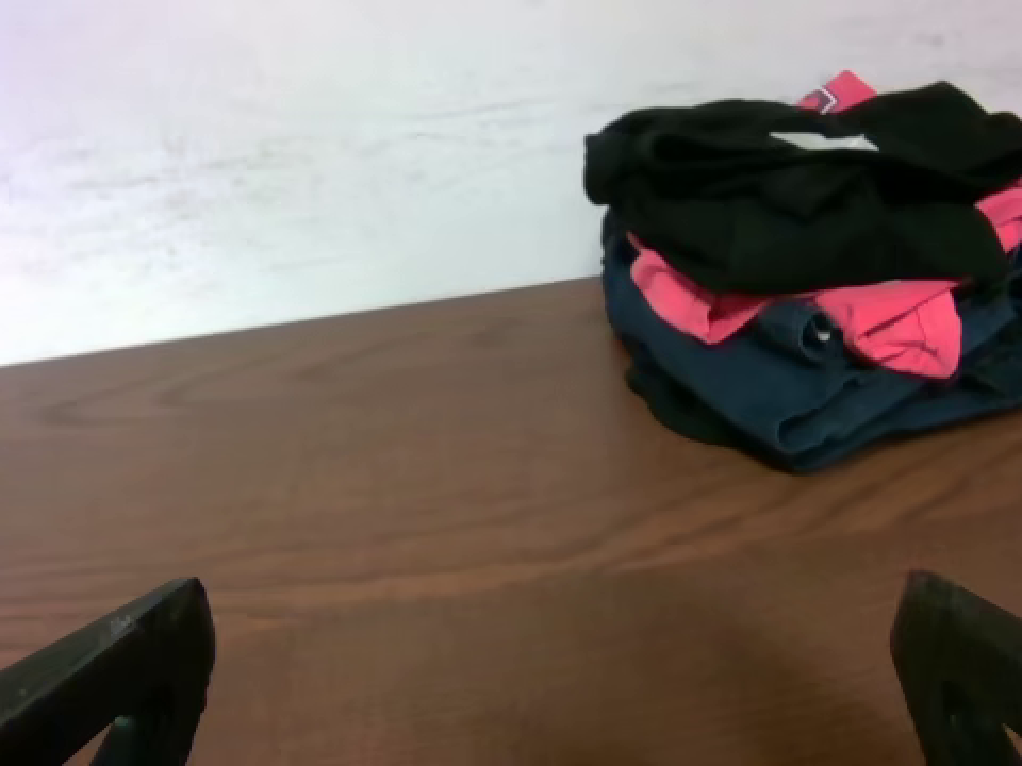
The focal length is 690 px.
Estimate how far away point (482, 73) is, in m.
0.53
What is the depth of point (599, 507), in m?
0.37
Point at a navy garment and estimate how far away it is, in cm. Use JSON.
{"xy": [739, 394], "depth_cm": 35.4}
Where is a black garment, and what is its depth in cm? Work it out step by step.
Location: (778, 220)
Edges: (609, 205), (1019, 178)
Apparent size = √((1019 - 609)² + (205 - 178)²) = 411 px
Actual size ≈ 21.6 cm
Distance = focal length · actual size / apparent size = 690 · 21.6 / 411 = 36.3 cm
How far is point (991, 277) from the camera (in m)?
0.33
